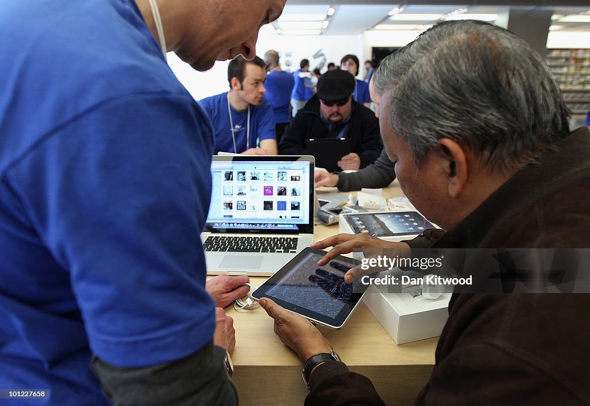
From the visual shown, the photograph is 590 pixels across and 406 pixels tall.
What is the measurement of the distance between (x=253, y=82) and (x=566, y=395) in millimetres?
2627

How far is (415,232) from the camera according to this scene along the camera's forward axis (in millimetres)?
1306

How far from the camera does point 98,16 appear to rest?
1.33ft

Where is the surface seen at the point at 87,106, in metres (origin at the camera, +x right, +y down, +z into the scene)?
(-0.20, -0.09, 0.36)

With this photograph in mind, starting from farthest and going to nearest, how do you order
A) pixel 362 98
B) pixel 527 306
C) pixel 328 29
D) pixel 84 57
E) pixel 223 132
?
pixel 328 29 > pixel 362 98 > pixel 223 132 > pixel 527 306 > pixel 84 57

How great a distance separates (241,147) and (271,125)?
297mm

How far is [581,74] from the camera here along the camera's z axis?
29.6 ft

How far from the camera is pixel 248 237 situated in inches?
56.1

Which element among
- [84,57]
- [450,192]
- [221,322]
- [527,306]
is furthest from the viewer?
[221,322]

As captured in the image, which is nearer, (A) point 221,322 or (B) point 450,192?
(B) point 450,192

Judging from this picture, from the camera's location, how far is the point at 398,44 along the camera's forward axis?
11.6m

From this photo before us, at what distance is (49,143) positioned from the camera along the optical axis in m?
0.35

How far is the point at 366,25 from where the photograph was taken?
10.1 metres

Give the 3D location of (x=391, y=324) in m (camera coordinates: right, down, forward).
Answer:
(0.23, 0.29, 0.90)

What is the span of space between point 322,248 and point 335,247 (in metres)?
0.05

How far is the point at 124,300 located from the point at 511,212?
55cm

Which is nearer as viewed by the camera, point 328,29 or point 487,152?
point 487,152

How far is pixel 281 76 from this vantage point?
16.2 ft

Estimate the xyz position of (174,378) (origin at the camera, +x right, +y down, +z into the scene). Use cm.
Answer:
(-13, 19, 42)

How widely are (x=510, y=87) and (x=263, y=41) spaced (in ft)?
39.3

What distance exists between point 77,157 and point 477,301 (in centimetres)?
55

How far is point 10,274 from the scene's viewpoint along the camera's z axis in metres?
0.44

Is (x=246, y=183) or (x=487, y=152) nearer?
(x=487, y=152)
